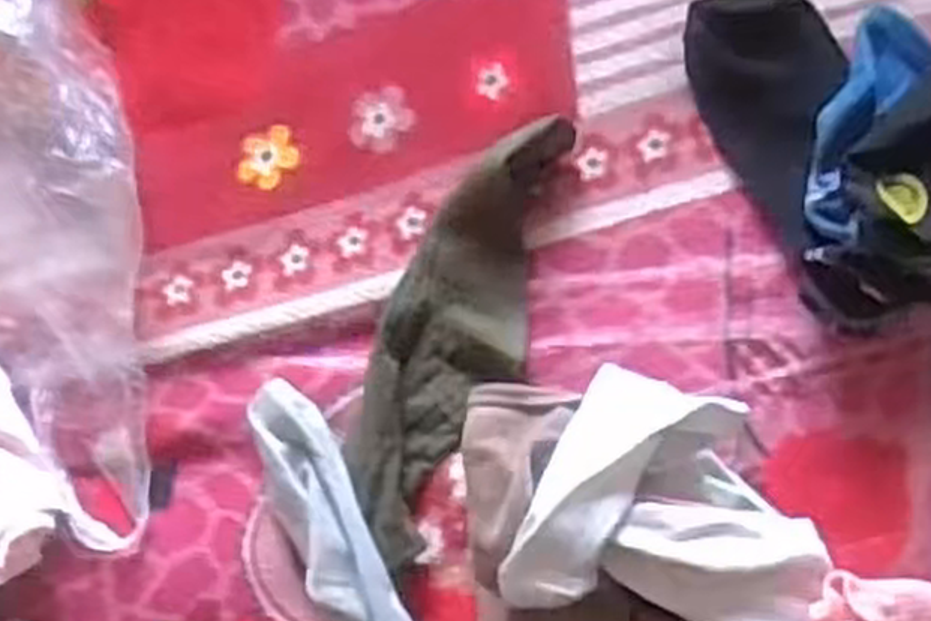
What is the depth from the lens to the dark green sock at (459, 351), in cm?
65.7
